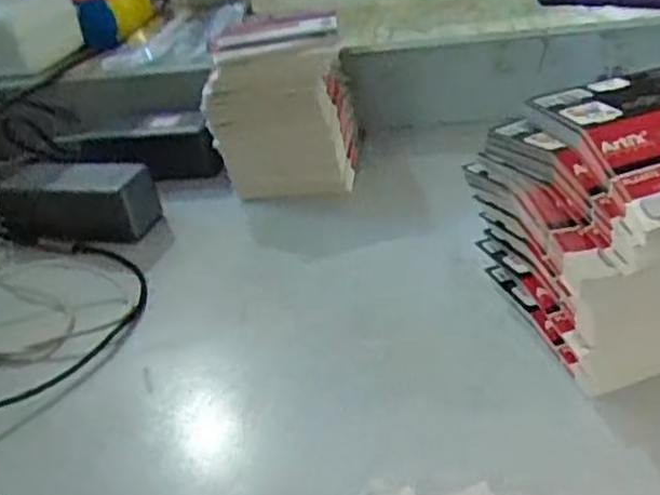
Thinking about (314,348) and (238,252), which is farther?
(238,252)

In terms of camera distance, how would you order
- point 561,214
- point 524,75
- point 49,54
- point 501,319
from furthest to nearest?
1. point 49,54
2. point 524,75
3. point 501,319
4. point 561,214

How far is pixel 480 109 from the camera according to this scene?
0.729 m

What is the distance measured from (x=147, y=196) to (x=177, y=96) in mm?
135

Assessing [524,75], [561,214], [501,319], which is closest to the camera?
[561,214]

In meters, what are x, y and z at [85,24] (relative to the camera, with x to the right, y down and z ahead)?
(-0.285, -0.261, 0.896)

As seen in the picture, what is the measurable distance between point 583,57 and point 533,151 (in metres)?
0.353

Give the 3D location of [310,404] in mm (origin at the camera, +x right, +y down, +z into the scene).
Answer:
(-11, 92, 442)

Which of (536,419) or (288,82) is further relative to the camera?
(288,82)

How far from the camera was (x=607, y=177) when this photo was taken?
0.361 meters

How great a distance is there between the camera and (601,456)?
1.234 feet

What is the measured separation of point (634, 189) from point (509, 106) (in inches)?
15.31

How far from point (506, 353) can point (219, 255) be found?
0.833 feet

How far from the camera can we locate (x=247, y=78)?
62.4 cm

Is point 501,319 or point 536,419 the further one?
point 501,319

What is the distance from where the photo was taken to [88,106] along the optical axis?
78.1cm

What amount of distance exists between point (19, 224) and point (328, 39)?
1.036ft

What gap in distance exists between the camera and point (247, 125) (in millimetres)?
638

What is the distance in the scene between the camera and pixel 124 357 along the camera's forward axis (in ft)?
1.704

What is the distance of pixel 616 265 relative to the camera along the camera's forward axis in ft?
1.162

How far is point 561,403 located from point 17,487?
301 millimetres

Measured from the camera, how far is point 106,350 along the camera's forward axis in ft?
1.728

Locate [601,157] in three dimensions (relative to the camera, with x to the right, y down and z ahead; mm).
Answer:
(134, -45, 363)
